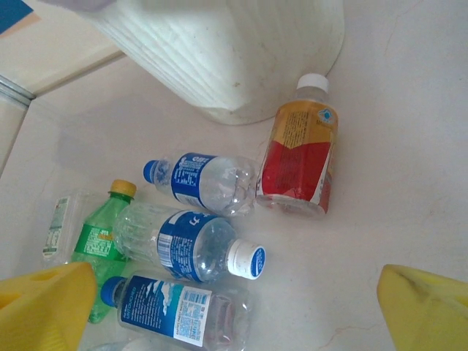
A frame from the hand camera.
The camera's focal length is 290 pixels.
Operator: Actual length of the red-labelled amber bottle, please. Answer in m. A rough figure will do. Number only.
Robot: 0.13
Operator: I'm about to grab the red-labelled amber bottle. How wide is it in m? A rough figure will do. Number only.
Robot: 0.05
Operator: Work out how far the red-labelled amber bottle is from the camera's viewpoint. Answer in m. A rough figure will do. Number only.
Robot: 0.23
